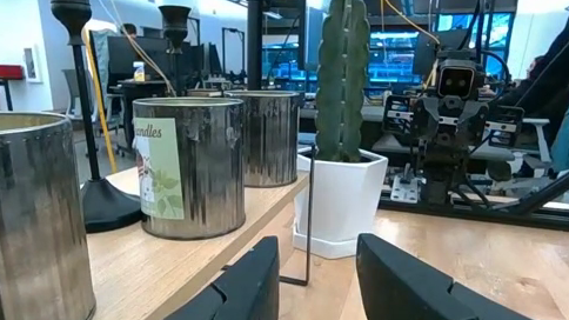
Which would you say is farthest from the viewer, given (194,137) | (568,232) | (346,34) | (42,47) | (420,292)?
(42,47)

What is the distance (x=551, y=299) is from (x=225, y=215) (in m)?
0.432

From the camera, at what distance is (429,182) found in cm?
74.4

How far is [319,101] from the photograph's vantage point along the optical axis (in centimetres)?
55.4

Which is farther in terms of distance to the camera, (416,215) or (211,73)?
(211,73)

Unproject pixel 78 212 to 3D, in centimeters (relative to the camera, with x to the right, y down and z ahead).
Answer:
(-8.5, 2.1, 15.3)

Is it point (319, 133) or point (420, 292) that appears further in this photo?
point (319, 133)

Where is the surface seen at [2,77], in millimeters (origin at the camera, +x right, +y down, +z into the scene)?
(-3754, -1103, 5040)

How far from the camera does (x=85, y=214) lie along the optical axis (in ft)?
0.849

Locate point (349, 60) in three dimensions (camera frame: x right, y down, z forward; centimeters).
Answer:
(8.8, -13.3, 52.3)

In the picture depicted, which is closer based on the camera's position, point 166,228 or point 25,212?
point 25,212

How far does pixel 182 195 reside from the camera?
239 mm

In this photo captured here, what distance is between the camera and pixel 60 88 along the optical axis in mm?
5226

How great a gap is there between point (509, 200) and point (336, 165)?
44.2cm

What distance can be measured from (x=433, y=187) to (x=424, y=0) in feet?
16.846

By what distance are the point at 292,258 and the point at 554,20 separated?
5.943 meters

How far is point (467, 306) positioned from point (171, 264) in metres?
0.184

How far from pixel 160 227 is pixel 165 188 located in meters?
0.028

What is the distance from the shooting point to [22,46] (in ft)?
16.599

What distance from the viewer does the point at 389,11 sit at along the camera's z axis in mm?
4866

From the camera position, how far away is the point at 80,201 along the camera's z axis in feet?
0.517

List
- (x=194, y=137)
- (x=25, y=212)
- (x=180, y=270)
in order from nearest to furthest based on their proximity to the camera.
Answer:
(x=25, y=212) < (x=180, y=270) < (x=194, y=137)

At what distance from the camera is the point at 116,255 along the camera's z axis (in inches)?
8.83
